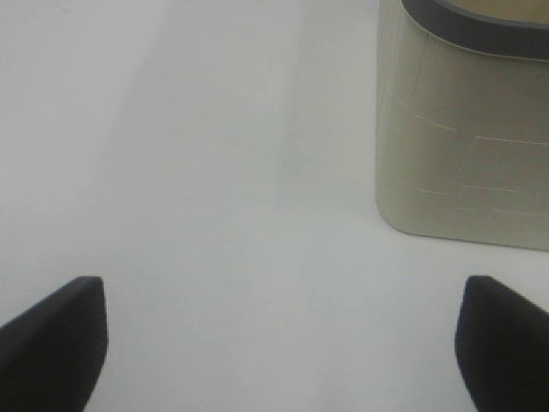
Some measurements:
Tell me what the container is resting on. A white surface
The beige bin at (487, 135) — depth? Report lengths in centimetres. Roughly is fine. Looks like 30 cm.
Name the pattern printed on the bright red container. The container is beige rather than bright red, and no printed pattern is visible on it.
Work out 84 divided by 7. It's 12
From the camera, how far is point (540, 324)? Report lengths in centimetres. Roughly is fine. 9 cm or so.
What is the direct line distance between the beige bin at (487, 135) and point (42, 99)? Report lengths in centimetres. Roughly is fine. It comes to 40 cm.
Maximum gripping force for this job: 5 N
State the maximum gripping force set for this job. The maximum gripping force is 5 N.
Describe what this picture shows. A beige container with a dark rim sits on a plain white surface, with two dark gripper fingers at the lower corners of the view.
